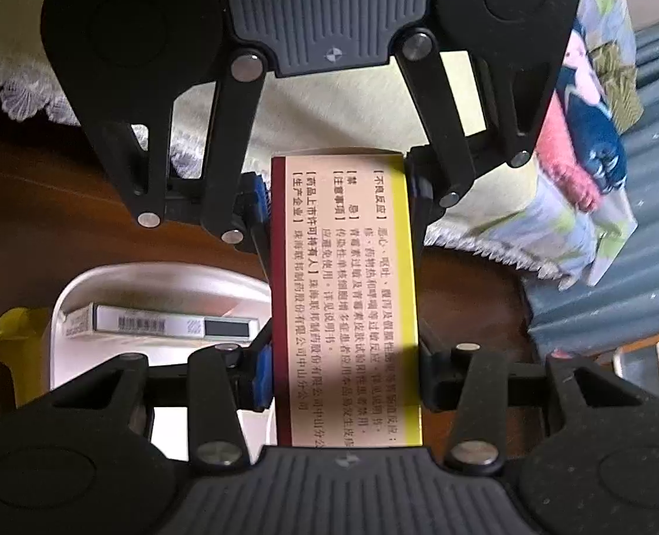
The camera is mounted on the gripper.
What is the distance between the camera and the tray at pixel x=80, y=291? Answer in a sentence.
I'd estimate 0.244 m.
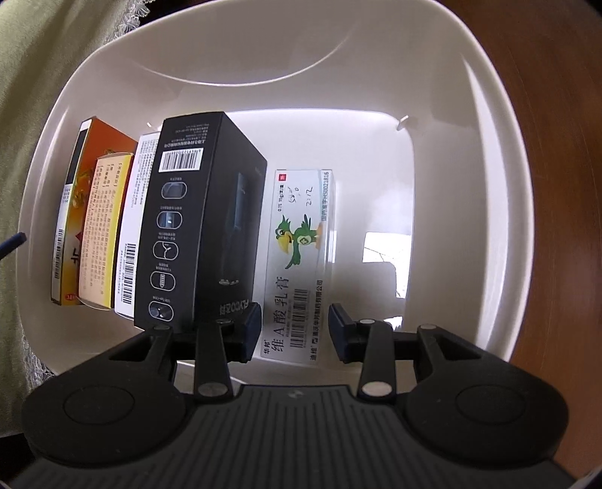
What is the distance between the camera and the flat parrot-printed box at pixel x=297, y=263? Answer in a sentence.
I'd estimate 0.204 m.
